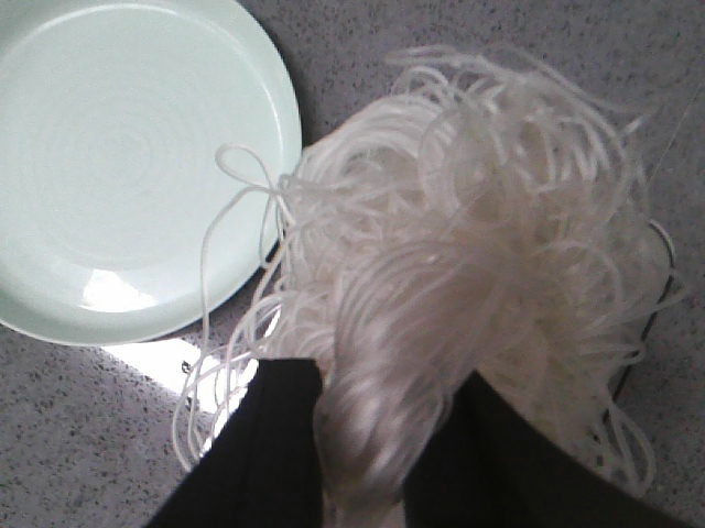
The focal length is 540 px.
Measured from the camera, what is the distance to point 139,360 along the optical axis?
0.269 metres

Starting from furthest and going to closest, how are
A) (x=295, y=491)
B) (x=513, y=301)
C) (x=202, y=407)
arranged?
1. (x=202, y=407)
2. (x=513, y=301)
3. (x=295, y=491)

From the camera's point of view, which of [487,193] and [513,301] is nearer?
[513,301]

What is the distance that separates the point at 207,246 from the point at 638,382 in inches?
8.74

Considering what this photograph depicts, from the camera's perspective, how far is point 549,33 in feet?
0.962

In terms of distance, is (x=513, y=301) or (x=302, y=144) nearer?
(x=513, y=301)

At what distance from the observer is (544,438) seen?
81mm

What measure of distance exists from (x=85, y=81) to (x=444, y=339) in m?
0.259

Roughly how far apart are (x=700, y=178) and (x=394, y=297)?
250 mm

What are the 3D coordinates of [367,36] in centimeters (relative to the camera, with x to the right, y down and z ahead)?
(1.0, -11.4, 29.0)

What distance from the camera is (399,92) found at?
0.936ft

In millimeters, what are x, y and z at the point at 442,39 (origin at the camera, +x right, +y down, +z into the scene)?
(50, -113, 291)

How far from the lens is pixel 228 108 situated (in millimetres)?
280

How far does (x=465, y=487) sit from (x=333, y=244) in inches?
3.20

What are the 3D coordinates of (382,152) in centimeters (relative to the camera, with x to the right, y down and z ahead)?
(1.0, -3.0, 16.7)

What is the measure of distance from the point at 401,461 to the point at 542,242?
3.50 inches

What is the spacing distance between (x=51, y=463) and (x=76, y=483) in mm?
16

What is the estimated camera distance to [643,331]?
0.271 metres

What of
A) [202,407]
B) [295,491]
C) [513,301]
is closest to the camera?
[295,491]

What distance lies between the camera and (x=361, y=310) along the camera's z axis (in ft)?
0.353

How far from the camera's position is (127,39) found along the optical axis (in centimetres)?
28.6

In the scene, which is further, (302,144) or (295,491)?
(302,144)

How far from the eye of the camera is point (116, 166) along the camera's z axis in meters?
0.278
